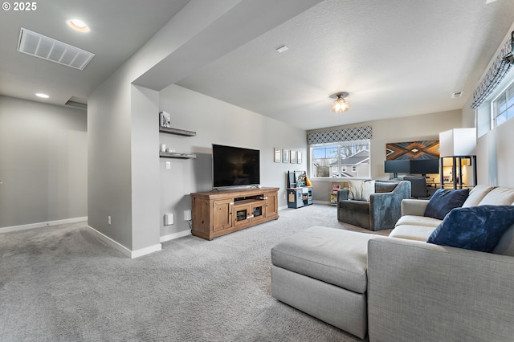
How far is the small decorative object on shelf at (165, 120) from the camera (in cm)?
313.5
